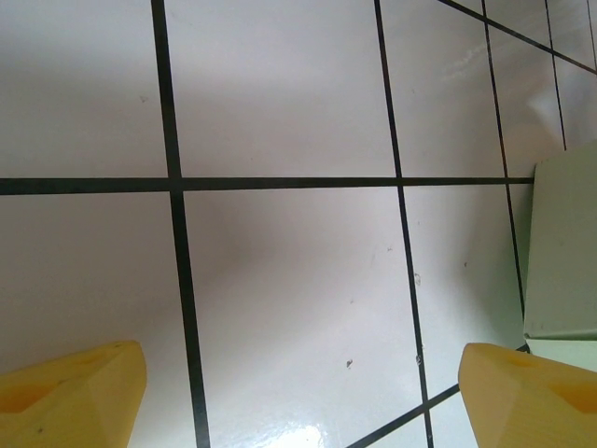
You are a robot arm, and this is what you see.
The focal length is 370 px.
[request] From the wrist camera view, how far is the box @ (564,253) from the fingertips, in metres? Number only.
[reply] 0.176
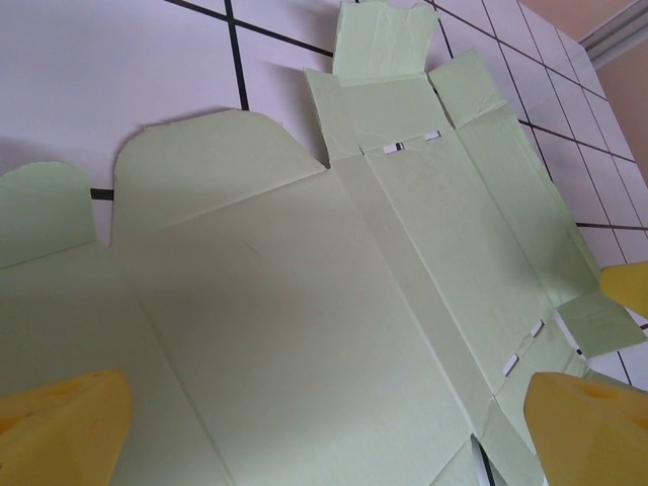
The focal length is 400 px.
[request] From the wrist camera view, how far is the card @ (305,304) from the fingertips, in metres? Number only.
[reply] 0.074
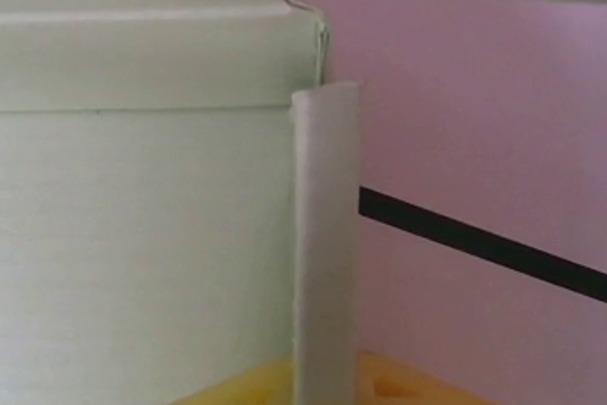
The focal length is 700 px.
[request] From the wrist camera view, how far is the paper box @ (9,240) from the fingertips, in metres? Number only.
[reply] 0.055
